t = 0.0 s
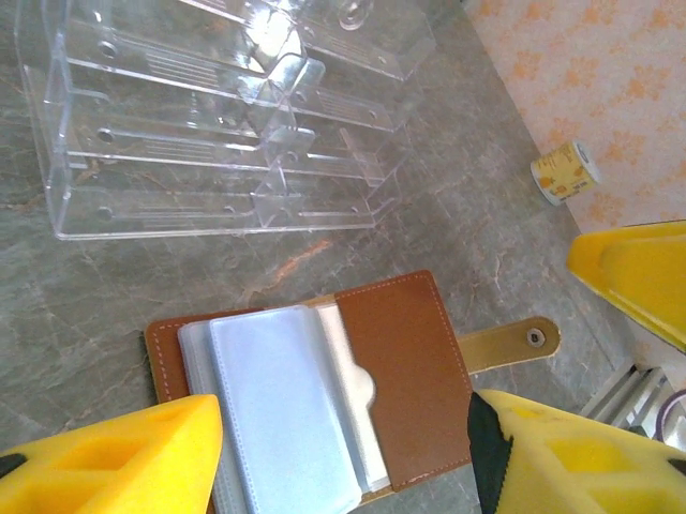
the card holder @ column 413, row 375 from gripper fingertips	12.8 cm.
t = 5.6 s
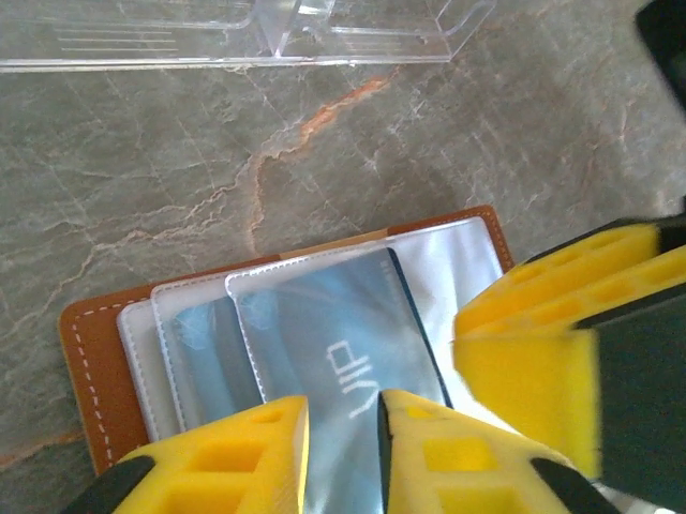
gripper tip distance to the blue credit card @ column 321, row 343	2.7 cm.
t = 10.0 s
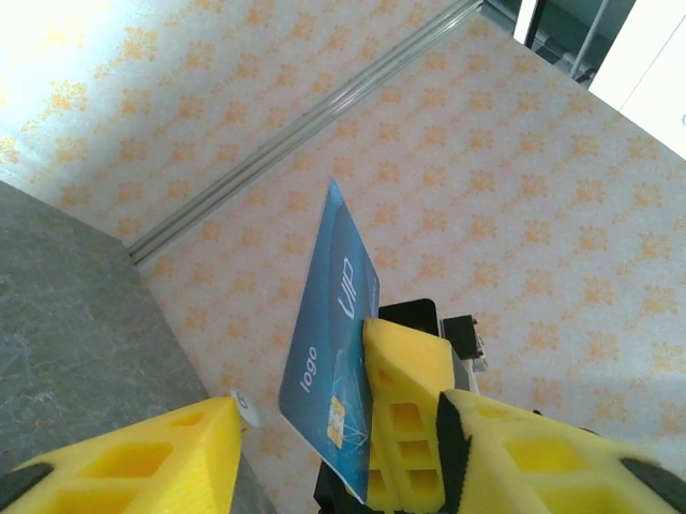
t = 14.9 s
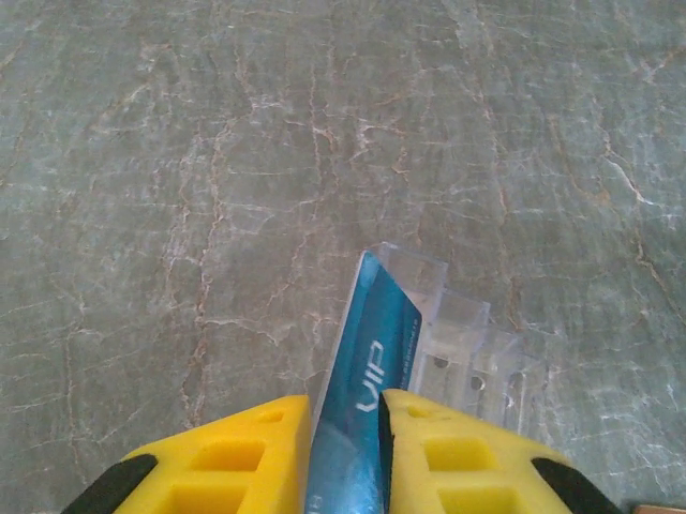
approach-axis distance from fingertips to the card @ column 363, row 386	2.1 cm.
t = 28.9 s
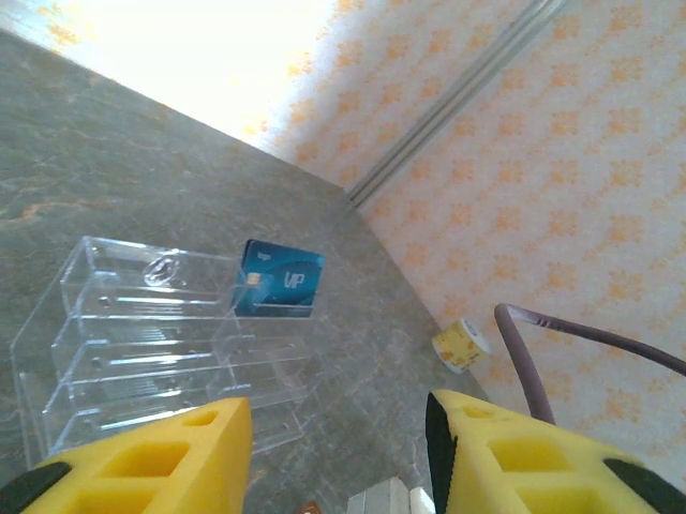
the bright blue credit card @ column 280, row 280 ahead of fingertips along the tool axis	21.1 cm.
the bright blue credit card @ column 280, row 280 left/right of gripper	Left.
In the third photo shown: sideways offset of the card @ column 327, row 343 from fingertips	Left 0.4 cm.
